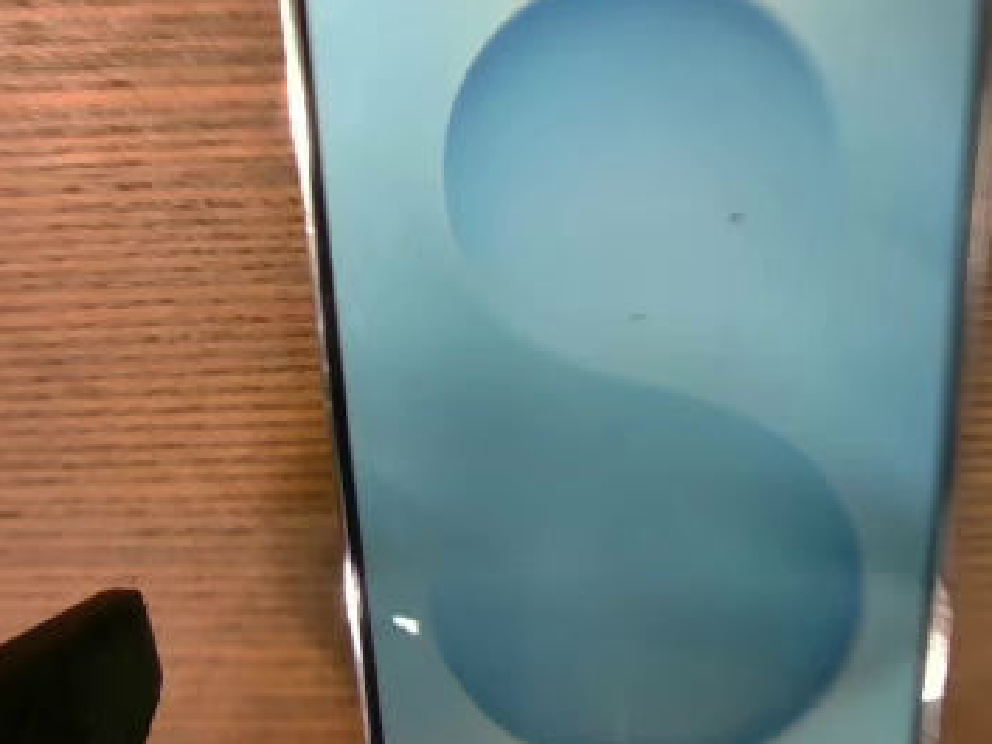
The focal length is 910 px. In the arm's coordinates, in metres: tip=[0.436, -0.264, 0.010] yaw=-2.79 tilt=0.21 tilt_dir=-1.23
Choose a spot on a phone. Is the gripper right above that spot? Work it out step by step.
Phone: at (642, 7)
Spot straight below the gripper: (595, 577)
Offset right in the picture: about 0.004 m
Offset up in the picture: about 0.063 m
Picture right, in the arm's axes = (cos(yaw), sin(yaw)) = (cos(-2.79), sin(-2.79)) = (-0.939, -0.344)
Picture up, in the arm's axes = (-sin(yaw), cos(yaw)) = (0.344, -0.939)
Move = offset right * picture right + offset up * picture up = 0.004 * (-0.939, -0.344) + 0.063 * (0.344, -0.939) = (0.018, -0.061) m
Goal = tip + move = (0.436, -0.264) + (0.018, -0.061) = (0.454, -0.325) m
Distance to move = sqrt(0.018^2 + (-0.061)^2) = 0.064 m
Lined up (within 0.02 m)? 0.064 >= 0.02, so no
